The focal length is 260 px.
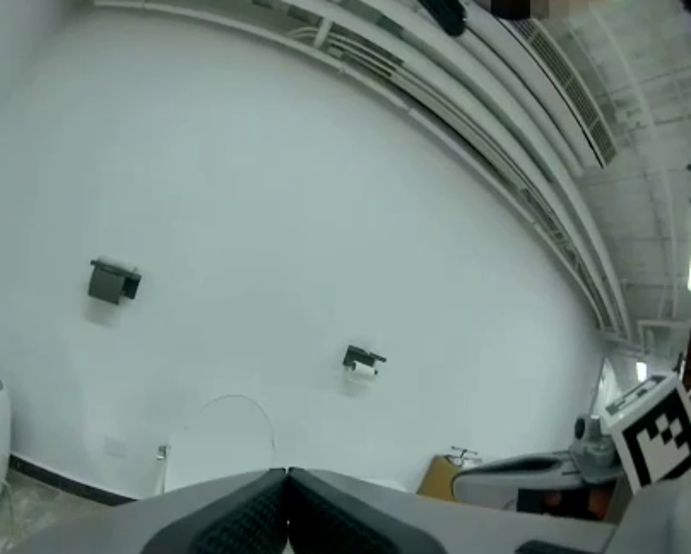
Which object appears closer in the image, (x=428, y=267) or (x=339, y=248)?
(x=339, y=248)

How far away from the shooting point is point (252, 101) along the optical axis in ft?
3.719

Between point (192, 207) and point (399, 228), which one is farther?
point (399, 228)

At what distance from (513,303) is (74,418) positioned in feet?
9.044

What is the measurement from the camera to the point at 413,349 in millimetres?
1386

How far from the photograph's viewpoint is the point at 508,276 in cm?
189.1

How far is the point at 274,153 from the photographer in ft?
3.773

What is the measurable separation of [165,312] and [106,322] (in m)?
0.250

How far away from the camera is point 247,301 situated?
1.013 meters

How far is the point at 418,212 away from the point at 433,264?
0.971 feet

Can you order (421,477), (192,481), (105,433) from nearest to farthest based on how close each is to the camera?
(192,481) → (105,433) → (421,477)

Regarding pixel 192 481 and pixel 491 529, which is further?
pixel 192 481

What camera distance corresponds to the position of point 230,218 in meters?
1.022

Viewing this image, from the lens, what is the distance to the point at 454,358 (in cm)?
153.5

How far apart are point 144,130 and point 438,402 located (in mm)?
2090

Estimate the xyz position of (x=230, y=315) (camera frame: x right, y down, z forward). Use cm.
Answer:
(-46.5, 14.6, 97.2)

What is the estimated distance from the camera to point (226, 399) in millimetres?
683

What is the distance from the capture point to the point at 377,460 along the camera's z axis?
122.6 centimetres

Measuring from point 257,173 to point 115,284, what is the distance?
0.748 metres

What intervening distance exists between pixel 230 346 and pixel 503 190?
2.022 m

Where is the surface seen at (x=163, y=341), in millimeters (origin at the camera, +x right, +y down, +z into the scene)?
(-712, 230, 831)

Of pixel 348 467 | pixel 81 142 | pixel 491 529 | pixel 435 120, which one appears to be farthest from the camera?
pixel 435 120

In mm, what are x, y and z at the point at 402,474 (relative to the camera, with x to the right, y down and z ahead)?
(410, 1161, 1303)
